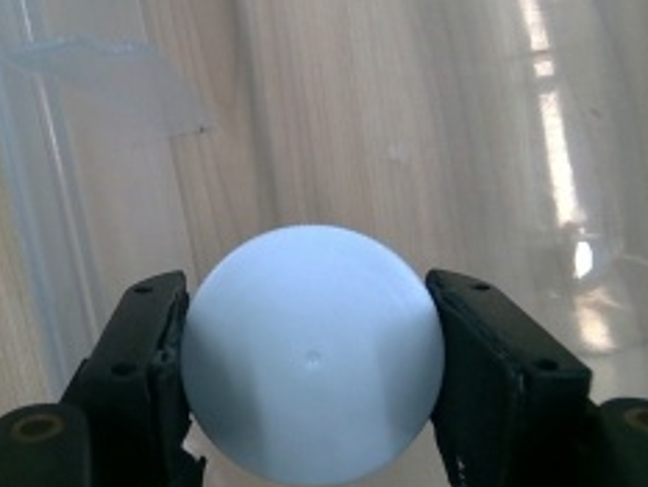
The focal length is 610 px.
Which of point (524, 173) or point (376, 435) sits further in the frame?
point (524, 173)

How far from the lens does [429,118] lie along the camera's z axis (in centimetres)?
18.9

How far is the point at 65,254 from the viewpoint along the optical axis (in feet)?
0.60

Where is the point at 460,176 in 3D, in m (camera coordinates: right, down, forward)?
(0.040, -0.020, 0.190)

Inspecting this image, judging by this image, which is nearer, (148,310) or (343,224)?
(148,310)

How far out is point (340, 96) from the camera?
18.7 centimetres

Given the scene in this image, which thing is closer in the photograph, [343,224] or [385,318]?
[385,318]

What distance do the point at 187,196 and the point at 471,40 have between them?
97 mm

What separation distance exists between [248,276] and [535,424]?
0.04 metres

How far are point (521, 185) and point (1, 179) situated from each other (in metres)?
0.16

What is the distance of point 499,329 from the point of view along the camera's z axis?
0.271 ft

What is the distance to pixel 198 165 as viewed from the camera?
18.5cm

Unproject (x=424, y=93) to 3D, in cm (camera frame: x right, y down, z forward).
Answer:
(2.9, -4.5, 18.8)

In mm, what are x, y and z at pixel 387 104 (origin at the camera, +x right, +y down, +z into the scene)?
(18, -42, 188)

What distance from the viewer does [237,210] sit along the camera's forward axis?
7.35 inches

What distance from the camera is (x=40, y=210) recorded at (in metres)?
0.18

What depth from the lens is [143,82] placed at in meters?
0.18

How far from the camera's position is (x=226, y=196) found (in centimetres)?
18.6

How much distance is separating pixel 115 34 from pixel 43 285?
81 millimetres

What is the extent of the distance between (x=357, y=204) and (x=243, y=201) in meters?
0.04

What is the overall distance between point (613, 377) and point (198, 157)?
14.6 centimetres
